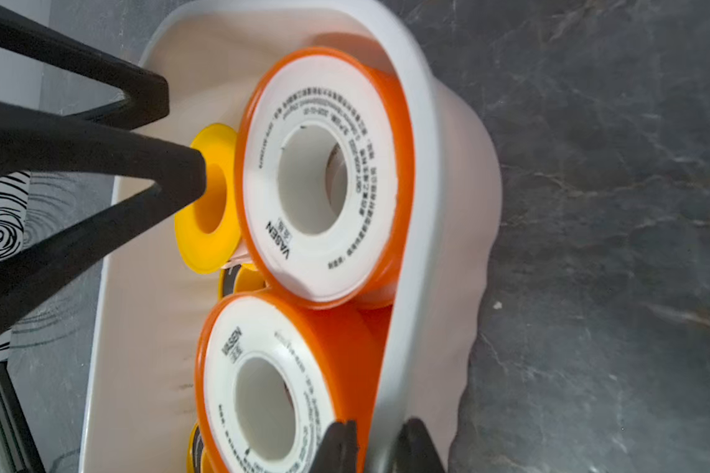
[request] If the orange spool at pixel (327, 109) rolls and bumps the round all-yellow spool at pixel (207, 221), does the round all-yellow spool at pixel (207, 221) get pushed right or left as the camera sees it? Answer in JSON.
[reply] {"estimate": "left"}
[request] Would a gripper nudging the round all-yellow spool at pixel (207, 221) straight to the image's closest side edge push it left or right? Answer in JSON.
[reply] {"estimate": "left"}
